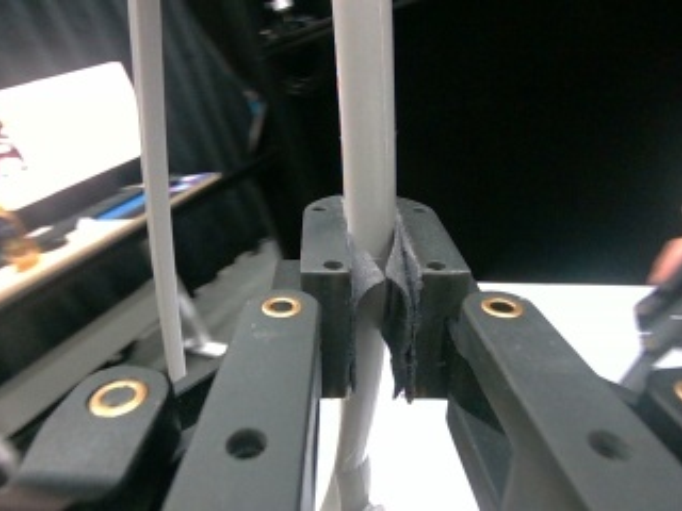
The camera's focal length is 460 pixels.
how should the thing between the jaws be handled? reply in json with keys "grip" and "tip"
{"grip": "firm but gentle, with the jaws closed evenly on both sides", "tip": "move slowly so it doesn't slip or knock into anything nearby"}
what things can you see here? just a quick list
gripper jaws, pale tubes, bright screen, dark curtain, white surface
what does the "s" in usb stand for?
serial
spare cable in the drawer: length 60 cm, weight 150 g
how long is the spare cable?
60 cm
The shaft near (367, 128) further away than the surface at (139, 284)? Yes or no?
No.
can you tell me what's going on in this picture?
a dark gripper with worn grey padding is closed around a pale tube, with a bright white surface below and a lit screen off to the left.
